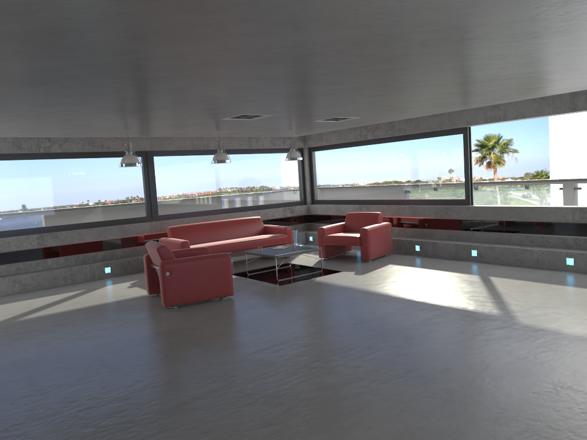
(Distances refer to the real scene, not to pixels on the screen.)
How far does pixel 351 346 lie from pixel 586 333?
2.34 metres

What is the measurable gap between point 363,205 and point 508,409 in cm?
837

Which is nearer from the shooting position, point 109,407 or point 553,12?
point 553,12

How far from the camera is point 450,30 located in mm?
3429

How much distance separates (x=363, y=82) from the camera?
521cm

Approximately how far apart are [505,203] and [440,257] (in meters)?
2.96

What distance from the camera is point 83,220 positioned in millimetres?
9992

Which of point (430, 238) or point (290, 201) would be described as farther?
point (290, 201)

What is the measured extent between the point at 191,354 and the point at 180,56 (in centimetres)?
295

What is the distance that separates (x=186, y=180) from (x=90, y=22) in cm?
863

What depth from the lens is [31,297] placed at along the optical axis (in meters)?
8.45

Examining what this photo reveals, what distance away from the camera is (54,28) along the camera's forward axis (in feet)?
9.41

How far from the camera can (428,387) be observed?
4030 mm

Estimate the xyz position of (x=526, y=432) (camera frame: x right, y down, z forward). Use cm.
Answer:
(149, 136, 326)

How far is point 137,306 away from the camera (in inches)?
290

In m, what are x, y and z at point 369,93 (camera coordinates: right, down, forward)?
(0.88, -1.48, 5.92)

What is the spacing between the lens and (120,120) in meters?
6.96

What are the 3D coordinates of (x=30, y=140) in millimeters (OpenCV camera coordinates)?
(-4788, -1454, 9240)

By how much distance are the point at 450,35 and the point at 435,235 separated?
713 cm

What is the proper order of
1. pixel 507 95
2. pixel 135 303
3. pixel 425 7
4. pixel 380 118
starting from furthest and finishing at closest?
pixel 380 118
pixel 135 303
pixel 507 95
pixel 425 7

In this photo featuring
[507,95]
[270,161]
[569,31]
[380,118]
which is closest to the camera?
[569,31]

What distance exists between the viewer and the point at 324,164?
12968mm

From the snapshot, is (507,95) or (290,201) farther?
(290,201)
